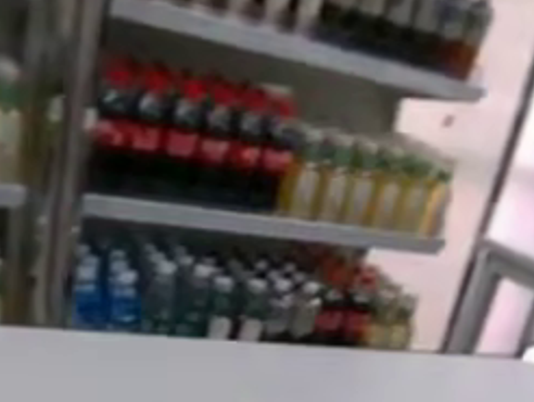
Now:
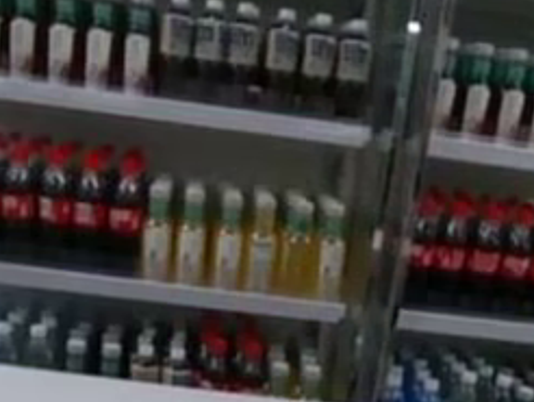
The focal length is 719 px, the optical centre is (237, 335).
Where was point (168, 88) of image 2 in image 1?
out of view
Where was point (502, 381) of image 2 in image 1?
[200, 271]
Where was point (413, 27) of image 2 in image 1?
out of view
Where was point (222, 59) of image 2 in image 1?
out of view
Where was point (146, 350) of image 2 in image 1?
out of view
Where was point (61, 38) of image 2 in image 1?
out of view
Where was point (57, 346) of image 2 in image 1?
out of view
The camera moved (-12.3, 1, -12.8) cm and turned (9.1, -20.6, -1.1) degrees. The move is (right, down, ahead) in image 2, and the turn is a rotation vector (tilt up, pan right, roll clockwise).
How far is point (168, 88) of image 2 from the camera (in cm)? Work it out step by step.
Match in image 1: out of view, so can't triangulate
Estimated depth ≈ 143.9 cm
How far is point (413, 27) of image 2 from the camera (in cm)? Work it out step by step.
Match in image 1: out of view, so can't triangulate
Estimated depth ≈ 131.4 cm
